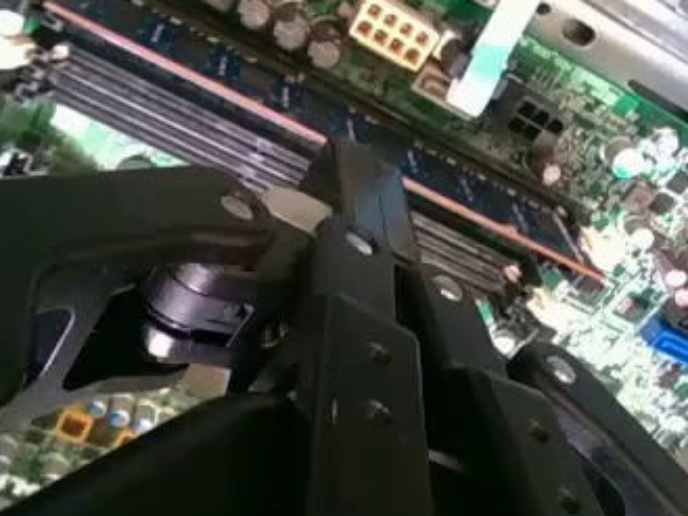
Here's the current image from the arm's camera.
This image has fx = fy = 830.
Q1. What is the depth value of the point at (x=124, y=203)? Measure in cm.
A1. 9.9 centimeters

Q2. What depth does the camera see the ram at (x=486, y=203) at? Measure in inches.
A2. 7.5 inches

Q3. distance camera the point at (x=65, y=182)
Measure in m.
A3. 0.096 meters

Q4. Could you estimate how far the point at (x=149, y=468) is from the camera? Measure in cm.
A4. 7.4 centimeters

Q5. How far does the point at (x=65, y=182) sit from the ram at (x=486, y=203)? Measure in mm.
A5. 115 millimeters

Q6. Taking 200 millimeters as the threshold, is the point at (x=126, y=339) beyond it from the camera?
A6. no

